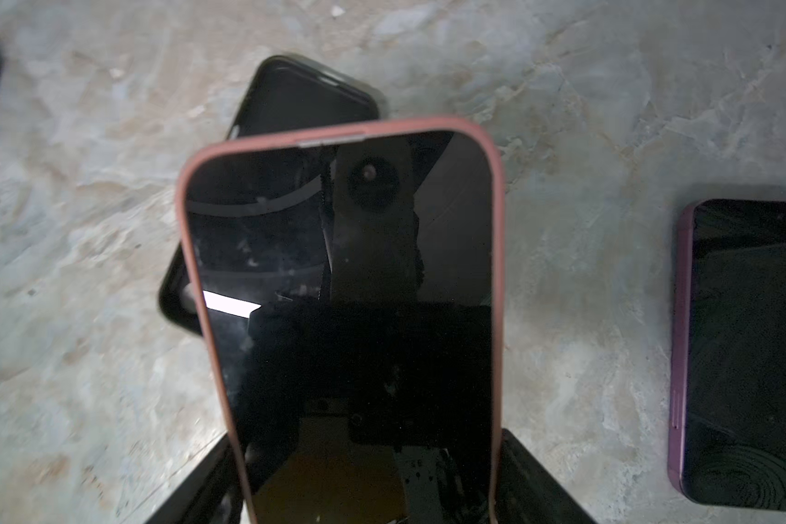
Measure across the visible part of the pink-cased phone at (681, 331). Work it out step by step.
Actual span ~ 13.8 cm
Edge pixels: (672, 485), (690, 205)
Apparent span = sqrt((690 - 672)**2 + (485 - 205)**2) = 281 px
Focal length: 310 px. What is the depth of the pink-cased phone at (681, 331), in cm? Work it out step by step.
Depth = focal length * actual span / apparent span = 310 * 13.8 / 281 = 15.2 cm
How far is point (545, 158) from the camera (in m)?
0.169
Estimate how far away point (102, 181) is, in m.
0.183
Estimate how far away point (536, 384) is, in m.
0.168
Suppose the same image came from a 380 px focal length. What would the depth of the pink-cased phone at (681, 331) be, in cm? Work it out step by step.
Depth = focal length * actual span / apparent span = 380 * 13.8 / 281 = 18.7 cm
